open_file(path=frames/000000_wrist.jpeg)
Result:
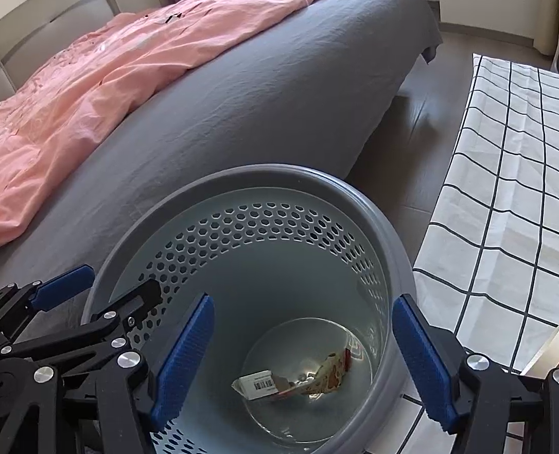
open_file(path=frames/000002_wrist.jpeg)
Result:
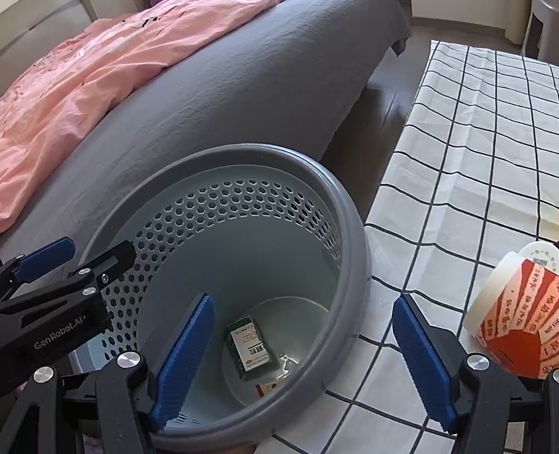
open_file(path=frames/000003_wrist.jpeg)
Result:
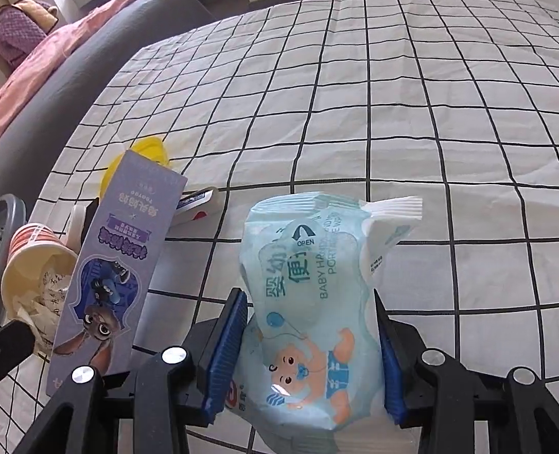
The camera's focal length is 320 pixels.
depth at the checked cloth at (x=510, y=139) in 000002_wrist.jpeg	24 centimeters
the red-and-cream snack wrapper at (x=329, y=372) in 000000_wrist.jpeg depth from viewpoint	35 centimeters
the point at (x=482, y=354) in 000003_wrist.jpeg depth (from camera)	12 centimeters
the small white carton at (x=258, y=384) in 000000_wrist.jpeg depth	34 centimeters
